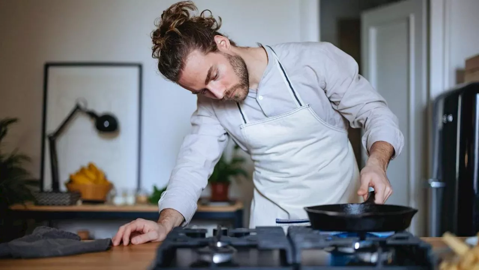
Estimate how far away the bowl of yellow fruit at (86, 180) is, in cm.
312.1
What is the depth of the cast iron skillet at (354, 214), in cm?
94.2
